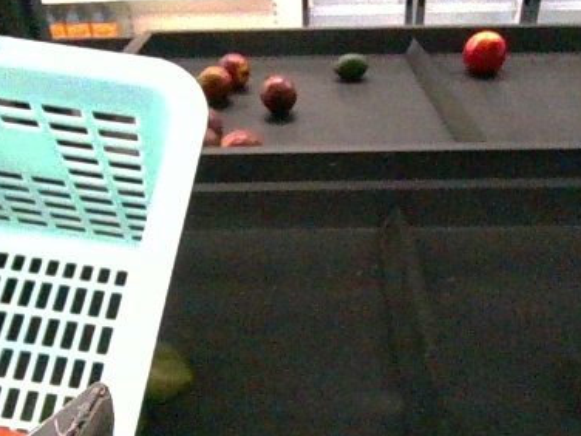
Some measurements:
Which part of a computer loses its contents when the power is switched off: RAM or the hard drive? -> RAM loses its contents when the power is switched off.
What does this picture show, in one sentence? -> It shows a pale green and white plastic basket in front of dark display bins, with a few pieces of round red and green produce in the upper bins.
At what distance from the camera does the point located at (5, 170) appear (millimeters)? Leave out the unit. -> 437
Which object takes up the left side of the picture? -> It is a plastic basket with slotted holes.
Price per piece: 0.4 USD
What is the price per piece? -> The price per piece is 0.4 USD.
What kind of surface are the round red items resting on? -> They are resting on a dark, shelf-like display surface.
